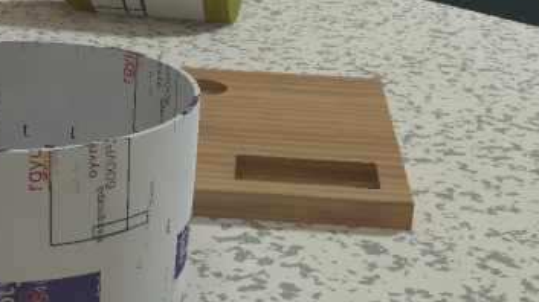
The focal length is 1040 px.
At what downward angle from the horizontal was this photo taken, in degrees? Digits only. 20
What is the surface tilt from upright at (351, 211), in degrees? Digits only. 0
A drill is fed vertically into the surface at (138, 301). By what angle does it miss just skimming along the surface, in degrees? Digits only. 4
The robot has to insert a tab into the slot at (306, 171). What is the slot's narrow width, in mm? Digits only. 26
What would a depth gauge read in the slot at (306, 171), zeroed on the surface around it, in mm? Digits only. 8
